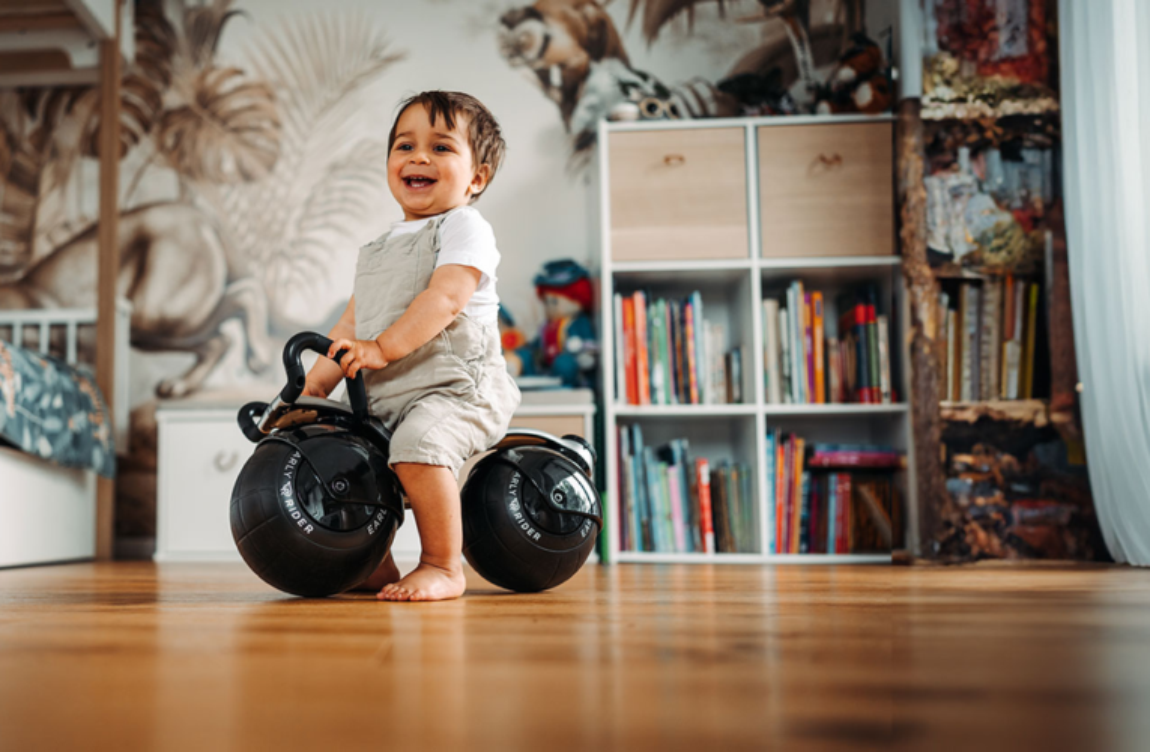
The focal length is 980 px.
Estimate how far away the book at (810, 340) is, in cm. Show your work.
Edge pixels: (812, 291), (809, 402)
Actual size ≈ 28.7 cm
Size in the image = √((812 − 809)² + (402 − 291)²) = 111 px
Distance from the camera = focal length × actual size ÷ size in the image = 980 × 28.7 ÷ 111 = 253.4 cm
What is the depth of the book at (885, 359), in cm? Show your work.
Edge pixels: (882, 314), (886, 403)
Actual size ≈ 23.0 cm
Size in the image = √((886 − 882)² + (403 − 314)²) = 89 px
Distance from the camera = focal length × actual size ÷ size in the image = 980 × 23.0 ÷ 89 = 253.3 cm
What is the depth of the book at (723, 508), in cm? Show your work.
Edge pixels: (716, 467), (726, 552)
Actual size ≈ 22.1 cm
Size in the image = √((726 − 716)² + (552 − 467)²) = 86 px
Distance from the camera = focal length × actual size ÷ size in the image = 980 × 22.1 ÷ 86 = 251.8 cm
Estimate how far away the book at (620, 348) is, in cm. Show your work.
Edge pixels: (616, 292), (621, 403)
Actual size ≈ 28.7 cm
Size in the image = √((621 − 616)² + (403 − 292)²) = 111 px
Distance from the camera = focal length × actual size ÷ size in the image = 980 × 28.7 ÷ 111 = 253.4 cm
